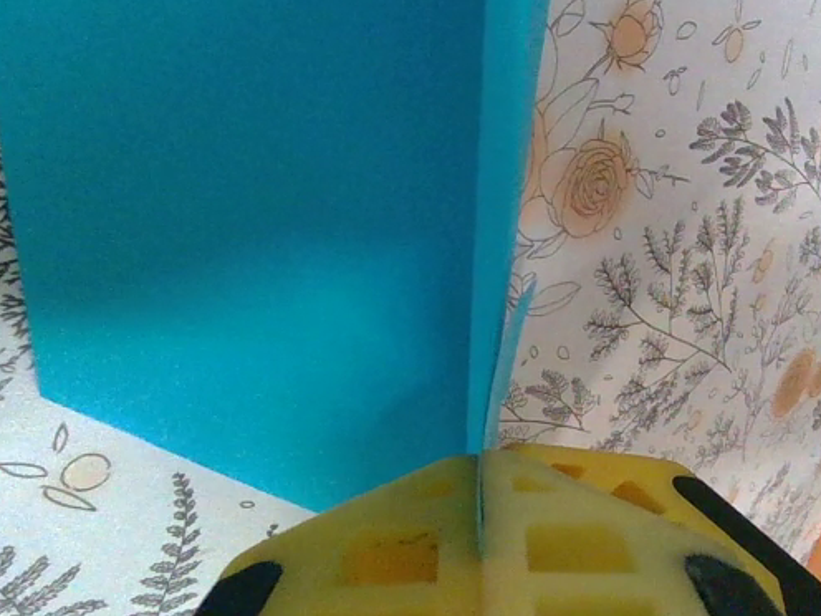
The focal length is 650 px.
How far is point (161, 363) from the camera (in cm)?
10.9
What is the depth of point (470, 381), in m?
0.152
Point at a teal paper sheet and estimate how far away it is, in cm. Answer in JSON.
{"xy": [242, 48], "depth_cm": 9.2}
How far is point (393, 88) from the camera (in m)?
0.112
